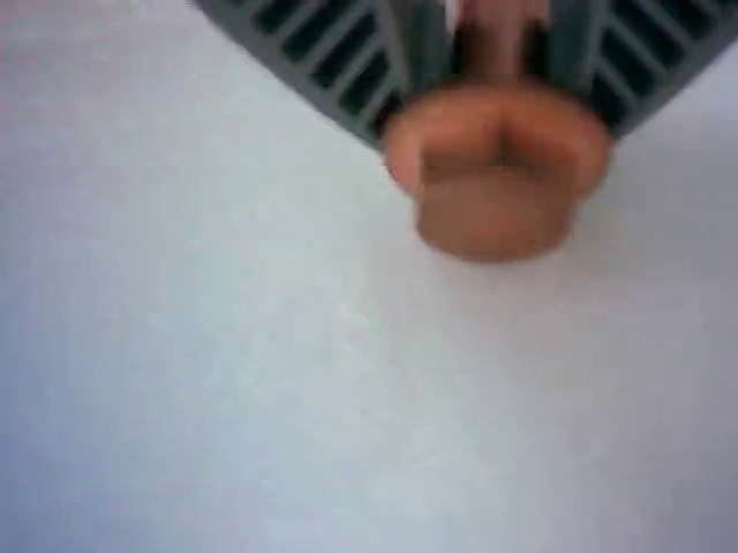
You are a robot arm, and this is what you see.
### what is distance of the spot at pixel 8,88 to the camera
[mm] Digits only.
132

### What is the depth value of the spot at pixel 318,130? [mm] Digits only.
140

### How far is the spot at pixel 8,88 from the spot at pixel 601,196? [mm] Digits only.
162

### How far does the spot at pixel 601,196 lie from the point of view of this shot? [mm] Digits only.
152

